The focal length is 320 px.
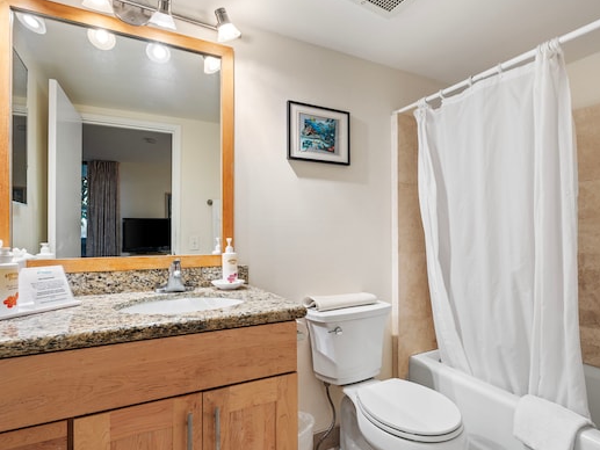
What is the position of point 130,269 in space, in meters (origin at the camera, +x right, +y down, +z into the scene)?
(-0.71, 0.19, 1.35)

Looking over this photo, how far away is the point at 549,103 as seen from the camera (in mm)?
1319

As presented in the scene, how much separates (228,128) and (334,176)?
65 cm

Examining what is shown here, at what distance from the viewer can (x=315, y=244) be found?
179cm

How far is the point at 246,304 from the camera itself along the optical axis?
1.13 metres

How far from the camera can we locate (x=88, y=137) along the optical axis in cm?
132

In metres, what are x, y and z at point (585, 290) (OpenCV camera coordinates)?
(1.65, 0.38, 1.89)

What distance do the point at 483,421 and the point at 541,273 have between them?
2.45ft

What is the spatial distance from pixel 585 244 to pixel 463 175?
89 centimetres

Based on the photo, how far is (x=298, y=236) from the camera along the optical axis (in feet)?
5.71

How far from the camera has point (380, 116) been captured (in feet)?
6.63

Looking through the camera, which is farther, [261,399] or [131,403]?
[261,399]

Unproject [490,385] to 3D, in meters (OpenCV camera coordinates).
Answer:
(0.90, 0.76, 1.55)

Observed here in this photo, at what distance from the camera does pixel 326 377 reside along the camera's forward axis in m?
1.61

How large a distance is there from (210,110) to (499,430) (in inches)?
77.1

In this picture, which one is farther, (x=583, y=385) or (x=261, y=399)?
(x=583, y=385)

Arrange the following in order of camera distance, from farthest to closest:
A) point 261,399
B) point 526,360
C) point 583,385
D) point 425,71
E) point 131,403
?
point 425,71 > point 526,360 > point 583,385 > point 261,399 > point 131,403

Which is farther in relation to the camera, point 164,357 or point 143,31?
point 143,31

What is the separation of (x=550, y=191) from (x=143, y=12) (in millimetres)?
1814

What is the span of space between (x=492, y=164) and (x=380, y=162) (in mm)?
625

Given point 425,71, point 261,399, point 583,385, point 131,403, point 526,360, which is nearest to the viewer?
point 131,403

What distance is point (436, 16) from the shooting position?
157cm

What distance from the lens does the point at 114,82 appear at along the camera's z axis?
1.37 meters
